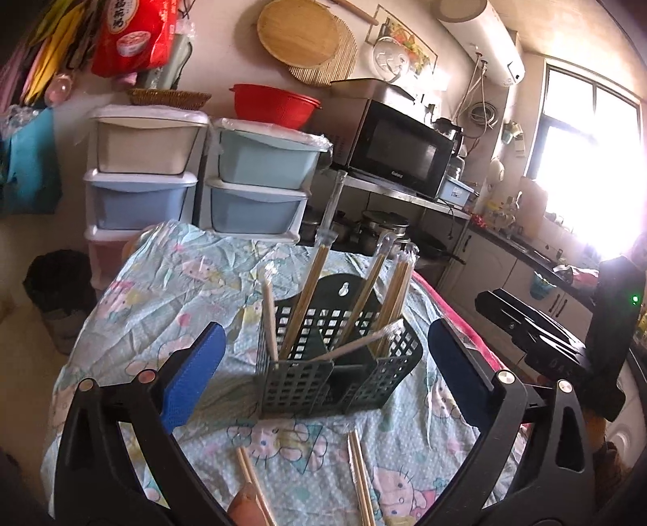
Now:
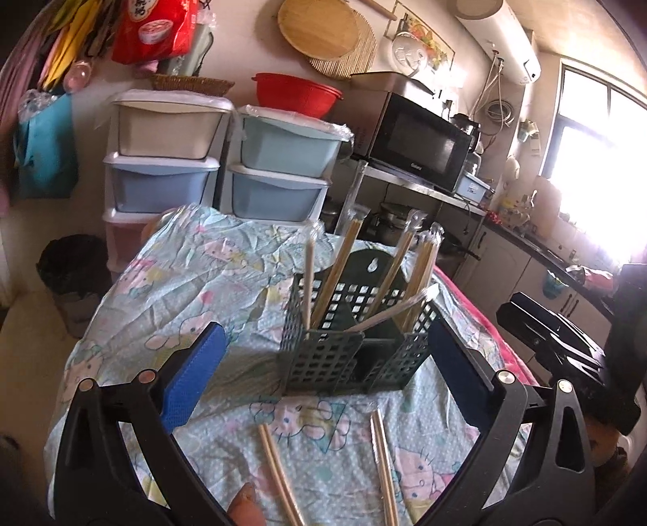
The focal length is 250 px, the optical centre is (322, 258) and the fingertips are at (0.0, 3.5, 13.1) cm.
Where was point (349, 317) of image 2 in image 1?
[321, 343]
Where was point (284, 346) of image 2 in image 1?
[259, 369]
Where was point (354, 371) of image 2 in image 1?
[329, 394]
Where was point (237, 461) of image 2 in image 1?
[218, 482]
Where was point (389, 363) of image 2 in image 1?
[364, 385]
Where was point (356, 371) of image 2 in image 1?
[330, 394]
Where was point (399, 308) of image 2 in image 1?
[367, 339]
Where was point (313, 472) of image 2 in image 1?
[291, 492]
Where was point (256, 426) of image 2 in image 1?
[234, 449]
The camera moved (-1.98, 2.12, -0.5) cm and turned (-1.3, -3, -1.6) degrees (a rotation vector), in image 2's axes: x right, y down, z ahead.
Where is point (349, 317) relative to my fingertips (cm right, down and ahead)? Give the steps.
Match in image 1: (321, 343)
Lens distortion: too large to triangulate
Depth by eye ≈ 25.6 cm
Right of the camera ≈ 2.8 cm
Down from the camera ≈ 6.2 cm
From the fingertips = (right, down, depth) − fingertips = (2.8, 6.2, 25.6) − (0.0, 3.5, 13.1) = (2.8, 2.7, 12.5) cm
If I closed now, would that point be between the fingertips? no
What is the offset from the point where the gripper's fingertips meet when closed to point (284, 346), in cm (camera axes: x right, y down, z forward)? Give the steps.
Match in image 1: (259, 369)
Lens distortion: too large to triangulate
Depth by eye ≈ 27.4 cm
Right of the camera ≈ -4.5 cm
Down from the camera ≈ 10.2 cm
From the fingertips = (right, down, depth) − fingertips = (-4.5, 10.2, 27.4) − (0.0, 3.5, 13.1) = (-4.5, 6.7, 14.3) cm
If I closed now, would that point be between the fingertips? no
